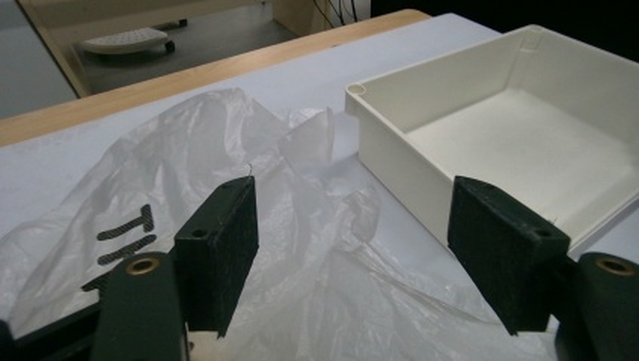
Input: Estimate depth: the point at column 467, row 239. Give it in mm.
Output: 91 mm
Input: distance from camera to the point at column 568, row 277 (mm)?
Output: 66 mm
Input: Say the depth of the point at column 100, row 15. Give it in mm.
Output: 1178 mm
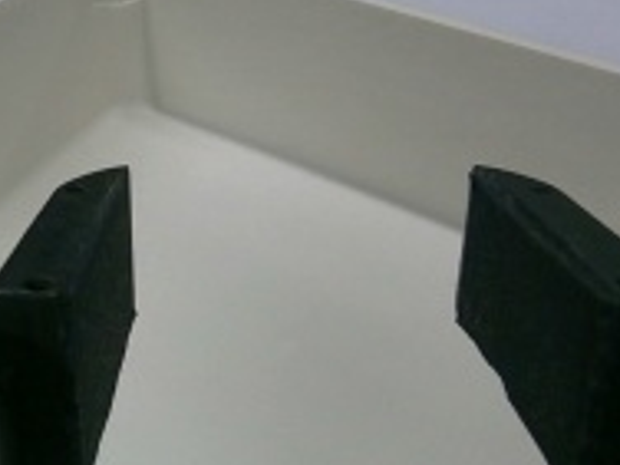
Input: Estimate depth: the point at column 321, row 331. Give it in mm.
Output: 251 mm
Input: distance from camera to the point at column 288, row 100 (mm)?
Output: 289 mm
Input: Say the depth of the point at column 305, row 245. Give it in mm.
Output: 276 mm
